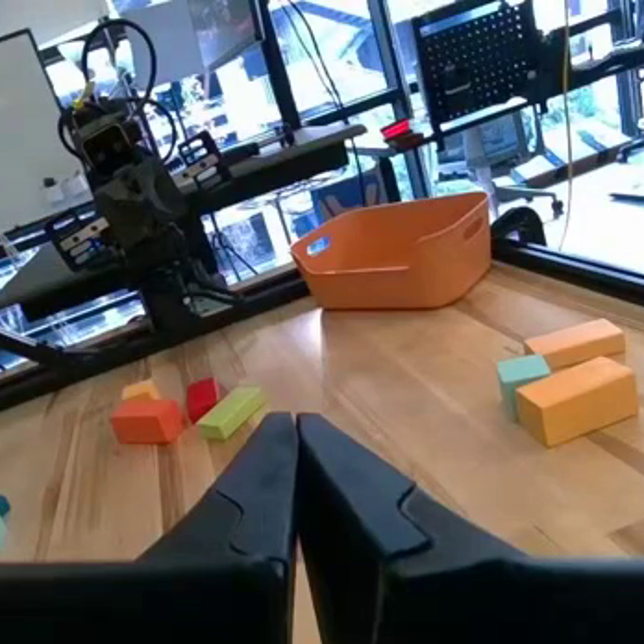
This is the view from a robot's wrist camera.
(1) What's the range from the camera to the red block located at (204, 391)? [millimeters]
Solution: 566 millimeters.
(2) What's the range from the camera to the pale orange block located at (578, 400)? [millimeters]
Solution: 352 millimeters.
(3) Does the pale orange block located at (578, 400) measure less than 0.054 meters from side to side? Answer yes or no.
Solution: Yes.
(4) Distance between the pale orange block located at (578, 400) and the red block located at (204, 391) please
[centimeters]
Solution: 31.6 centimeters.
